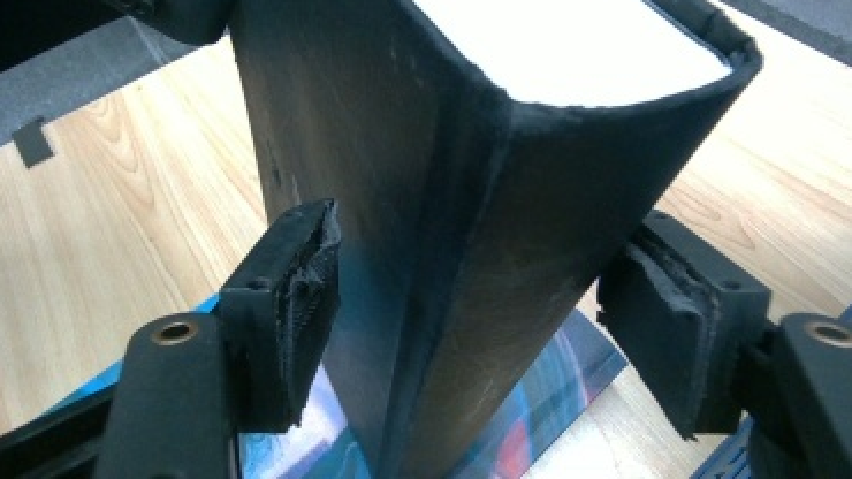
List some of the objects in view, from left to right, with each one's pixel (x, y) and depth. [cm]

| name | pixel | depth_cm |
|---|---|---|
| black tape piece | [31, 141] | 39.2 |
| blue glossy book | [576, 365] | 24.0 |

